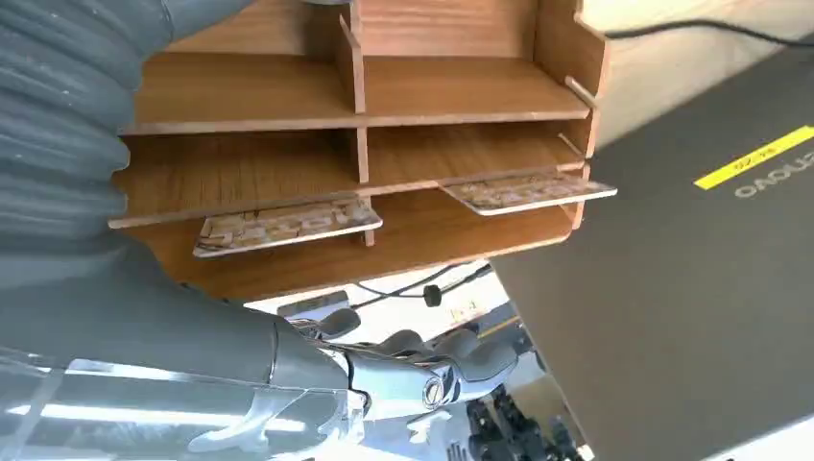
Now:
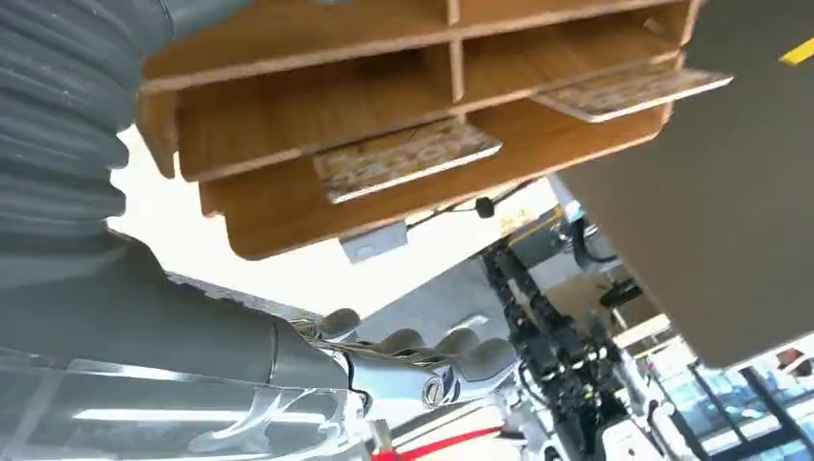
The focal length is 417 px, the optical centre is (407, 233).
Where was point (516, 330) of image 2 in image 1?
[478, 431]
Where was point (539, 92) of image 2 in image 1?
[445, 184]
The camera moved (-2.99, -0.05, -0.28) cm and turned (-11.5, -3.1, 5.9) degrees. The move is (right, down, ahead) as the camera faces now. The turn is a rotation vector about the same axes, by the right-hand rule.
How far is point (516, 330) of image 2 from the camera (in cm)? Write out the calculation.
In image 1: (478, 431)
Lens distortion: small
Corrected for the turn = (478, 431) rotated by (11.5, 3.1, -5.9) degrees = (511, 329)
Disparity in x = 511 - 516 = -5 px, too small to triangulate
Estimated depth: about 205.3 cm
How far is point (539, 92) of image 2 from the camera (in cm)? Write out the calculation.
In image 1: (445, 184)
Lens distortion: small
Corrected for the turn = (445, 184) rotated by (11.5, 3.1, -5.9) degrees = (460, 90)
Disparity in x = 460 - 539 = -79 px
Pixels from centre = 460 - 407 = 53 px
Depth = (focal length * move right - pixels from centre * move ahead) / disparity = (417 * (-2.99) - 53 * (-0.28)) / (-79) = (-1246.83 - (-14.84)) / (-79) = -1231.99 / (-79) = 15.6 cm
